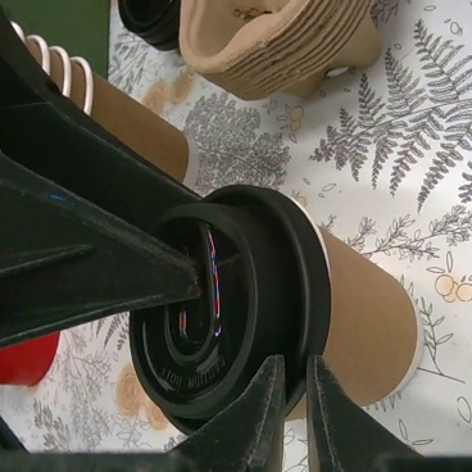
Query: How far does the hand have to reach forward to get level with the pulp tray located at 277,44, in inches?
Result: Roughly 5.9in ahead of the tips.
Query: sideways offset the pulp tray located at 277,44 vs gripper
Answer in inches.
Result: I'd say 0.4in left.
